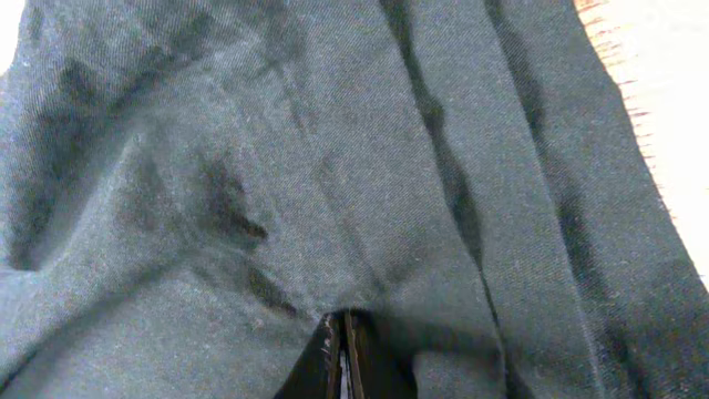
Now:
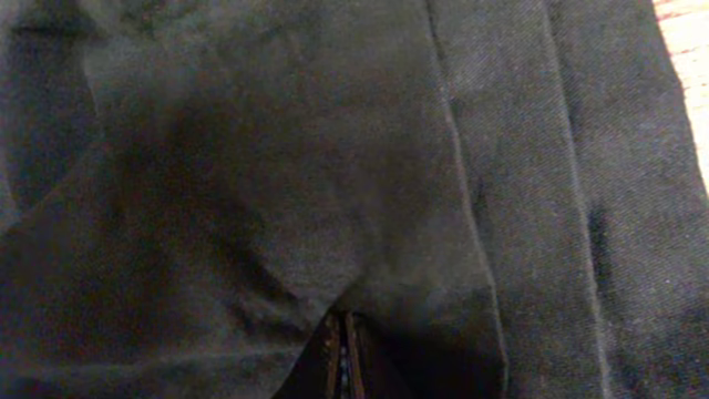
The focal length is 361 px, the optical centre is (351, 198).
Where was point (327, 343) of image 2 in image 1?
on the gripper
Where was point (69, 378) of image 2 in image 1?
out of view
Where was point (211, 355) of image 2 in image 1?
out of view
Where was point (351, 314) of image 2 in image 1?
on the gripper
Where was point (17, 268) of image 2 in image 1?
out of view
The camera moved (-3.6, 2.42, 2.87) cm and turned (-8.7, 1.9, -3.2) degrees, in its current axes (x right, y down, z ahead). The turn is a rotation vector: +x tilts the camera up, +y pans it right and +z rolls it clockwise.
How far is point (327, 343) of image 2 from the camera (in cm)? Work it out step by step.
Match in image 1: it moves with the camera, so can't triangulate
Estimated depth ≈ 7.3 cm
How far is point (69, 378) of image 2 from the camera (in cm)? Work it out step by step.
Match in image 1: out of view, so can't triangulate
Estimated depth ≈ 11.7 cm
